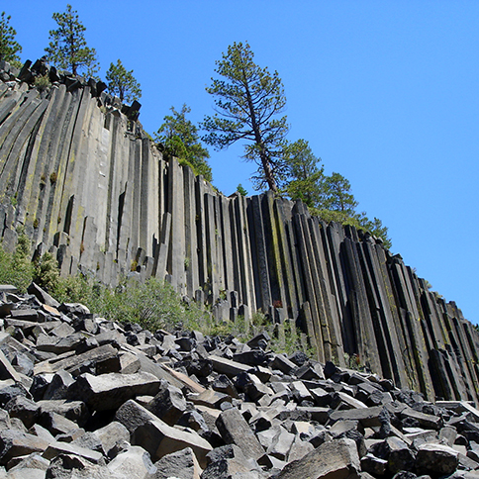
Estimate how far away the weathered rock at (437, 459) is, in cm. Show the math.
Endpoints: (415, 459), (459, 459)
Real size ≈ 30.1 cm
Apparent size = 459 - 415 = 44 px
Focal length ≈ 540 px
Depth = focal length * real size / apparent size = 540 * 30.1 / 44 = 369.4 cm
